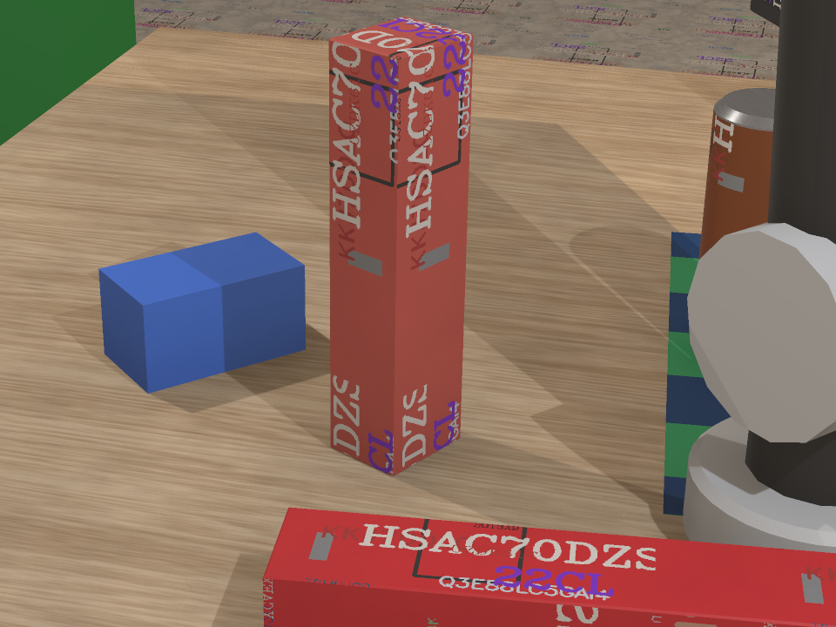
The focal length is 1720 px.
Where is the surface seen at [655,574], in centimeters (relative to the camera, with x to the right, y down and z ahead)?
(8.7, 9.5, 62.8)

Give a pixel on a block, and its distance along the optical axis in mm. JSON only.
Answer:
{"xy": [202, 311], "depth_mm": 823}

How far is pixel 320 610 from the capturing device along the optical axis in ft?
2.054

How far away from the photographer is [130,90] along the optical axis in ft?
4.044

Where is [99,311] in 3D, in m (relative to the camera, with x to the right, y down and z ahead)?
(-0.167, -0.001, 0.904)

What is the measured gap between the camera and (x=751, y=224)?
0.812 meters

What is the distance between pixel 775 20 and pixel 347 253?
471mm

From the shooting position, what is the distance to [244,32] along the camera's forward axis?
3.532 m

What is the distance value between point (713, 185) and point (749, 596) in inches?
10.33

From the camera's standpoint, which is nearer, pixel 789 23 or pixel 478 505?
pixel 789 23

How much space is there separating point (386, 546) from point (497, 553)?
0.137ft

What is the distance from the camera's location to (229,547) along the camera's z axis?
70.5 centimetres

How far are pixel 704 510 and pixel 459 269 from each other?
0.150 metres

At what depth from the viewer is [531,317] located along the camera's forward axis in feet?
2.974

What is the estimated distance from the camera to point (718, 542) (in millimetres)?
686

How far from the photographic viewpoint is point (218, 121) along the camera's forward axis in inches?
46.28

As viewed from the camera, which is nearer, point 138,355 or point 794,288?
point 794,288

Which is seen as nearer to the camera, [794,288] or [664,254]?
[794,288]
